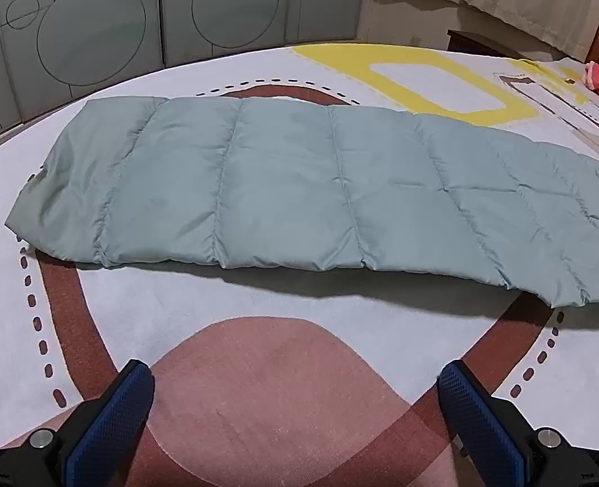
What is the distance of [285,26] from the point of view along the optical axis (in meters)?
1.746

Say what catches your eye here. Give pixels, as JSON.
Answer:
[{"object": "patterned bedspread", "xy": [240, 439]}]

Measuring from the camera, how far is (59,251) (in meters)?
0.124

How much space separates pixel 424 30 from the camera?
1.692m

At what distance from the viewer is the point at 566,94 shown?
0.507 metres

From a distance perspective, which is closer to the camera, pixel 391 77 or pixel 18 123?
pixel 391 77

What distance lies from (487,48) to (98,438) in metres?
1.675

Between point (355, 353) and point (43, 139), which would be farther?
point (43, 139)

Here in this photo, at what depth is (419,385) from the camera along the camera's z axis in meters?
0.102

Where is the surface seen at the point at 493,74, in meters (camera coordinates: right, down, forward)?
(0.293, -0.263, 0.425)

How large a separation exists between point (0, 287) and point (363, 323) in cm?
15.8

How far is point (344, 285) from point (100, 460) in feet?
0.328

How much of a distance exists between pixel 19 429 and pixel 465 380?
0.146 metres

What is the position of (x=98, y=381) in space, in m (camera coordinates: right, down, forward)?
(-0.067, 0.044, 0.094)

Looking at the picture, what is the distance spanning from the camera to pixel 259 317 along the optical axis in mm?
116

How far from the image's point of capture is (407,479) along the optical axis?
0.080 m

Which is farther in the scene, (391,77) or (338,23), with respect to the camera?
(338,23)

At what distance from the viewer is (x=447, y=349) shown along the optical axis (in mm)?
112
